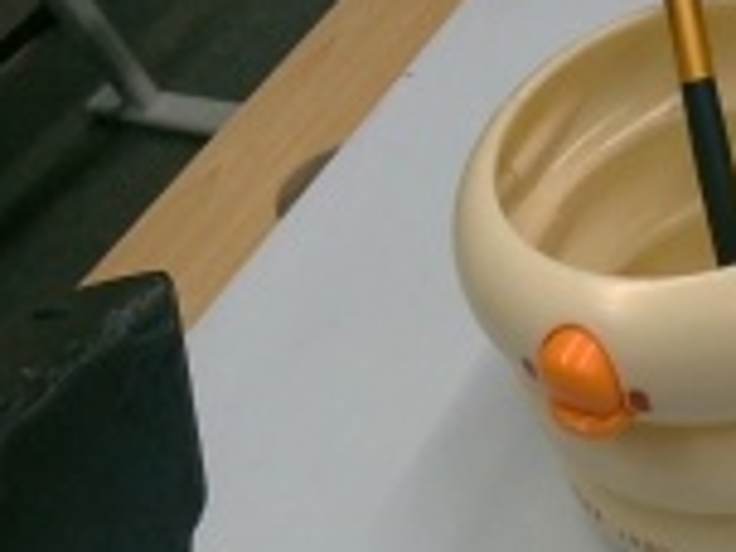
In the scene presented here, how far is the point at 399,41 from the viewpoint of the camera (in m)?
0.493

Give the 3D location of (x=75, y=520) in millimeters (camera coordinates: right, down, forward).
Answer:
(-21, 18, 82)

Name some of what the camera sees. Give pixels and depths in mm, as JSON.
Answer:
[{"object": "cream ringed holder", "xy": [728, 317], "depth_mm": 164}, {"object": "small orange knob", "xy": [588, 375], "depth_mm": 175}]

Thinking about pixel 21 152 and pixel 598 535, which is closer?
pixel 598 535

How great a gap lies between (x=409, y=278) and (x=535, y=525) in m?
0.111

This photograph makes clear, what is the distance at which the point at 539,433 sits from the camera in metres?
0.285

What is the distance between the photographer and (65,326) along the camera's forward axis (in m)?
0.090

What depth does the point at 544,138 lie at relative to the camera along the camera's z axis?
0.231 meters

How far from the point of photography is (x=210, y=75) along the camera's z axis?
187.9 centimetres

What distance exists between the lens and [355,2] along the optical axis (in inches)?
20.95

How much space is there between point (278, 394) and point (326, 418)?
0.023m

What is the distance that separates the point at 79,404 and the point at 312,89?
42.0 cm

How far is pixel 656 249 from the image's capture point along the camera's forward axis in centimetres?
26.4

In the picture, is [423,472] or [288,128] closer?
[423,472]

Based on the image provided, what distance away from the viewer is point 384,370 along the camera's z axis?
328 mm

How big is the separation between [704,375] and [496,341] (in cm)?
4.3

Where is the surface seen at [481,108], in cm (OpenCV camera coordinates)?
(4.4, -6.2, 40.0)
